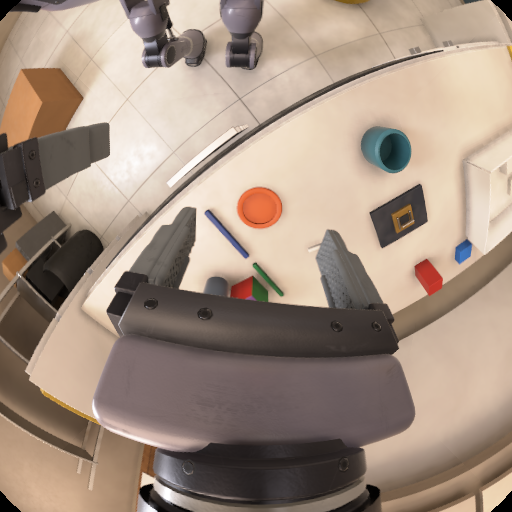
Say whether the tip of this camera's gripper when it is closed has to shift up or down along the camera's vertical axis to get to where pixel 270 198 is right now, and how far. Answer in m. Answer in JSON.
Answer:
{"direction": "up", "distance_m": 0.095}

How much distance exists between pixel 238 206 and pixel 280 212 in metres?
0.084

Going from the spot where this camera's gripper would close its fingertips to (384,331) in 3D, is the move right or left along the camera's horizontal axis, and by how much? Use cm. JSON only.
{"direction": "right", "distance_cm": 4.5}

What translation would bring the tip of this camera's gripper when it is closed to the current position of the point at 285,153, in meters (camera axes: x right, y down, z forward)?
(0.050, -0.167, 0.189)

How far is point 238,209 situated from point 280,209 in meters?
0.083

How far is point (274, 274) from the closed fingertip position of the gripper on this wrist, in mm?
367

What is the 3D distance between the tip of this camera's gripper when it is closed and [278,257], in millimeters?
332

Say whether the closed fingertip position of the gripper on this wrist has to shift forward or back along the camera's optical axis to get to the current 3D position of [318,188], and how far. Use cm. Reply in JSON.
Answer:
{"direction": "forward", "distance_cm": 22.7}

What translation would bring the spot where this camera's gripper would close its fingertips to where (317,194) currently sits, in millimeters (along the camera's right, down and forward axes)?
(117, -104, 234)

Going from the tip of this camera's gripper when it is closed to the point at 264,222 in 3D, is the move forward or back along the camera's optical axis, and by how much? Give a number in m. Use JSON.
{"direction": "forward", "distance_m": 0.274}

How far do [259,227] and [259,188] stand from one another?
8.4cm

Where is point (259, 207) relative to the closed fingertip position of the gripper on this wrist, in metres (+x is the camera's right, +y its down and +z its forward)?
(0.004, -0.080, 0.255)

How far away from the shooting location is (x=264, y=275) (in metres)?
0.499

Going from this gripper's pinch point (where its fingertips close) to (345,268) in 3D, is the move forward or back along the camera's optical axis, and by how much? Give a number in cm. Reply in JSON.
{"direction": "back", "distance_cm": 4.1}

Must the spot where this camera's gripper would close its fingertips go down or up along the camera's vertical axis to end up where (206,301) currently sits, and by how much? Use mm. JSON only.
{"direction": "down", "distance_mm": 31}

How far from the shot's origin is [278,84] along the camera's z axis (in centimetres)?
85.3

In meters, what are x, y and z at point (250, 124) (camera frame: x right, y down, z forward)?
(-0.030, -0.725, 0.999)

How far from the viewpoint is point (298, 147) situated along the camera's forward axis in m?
0.334

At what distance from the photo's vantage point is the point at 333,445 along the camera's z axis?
0.032 metres

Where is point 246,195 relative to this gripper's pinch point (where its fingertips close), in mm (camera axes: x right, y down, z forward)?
(-21, -99, 233)
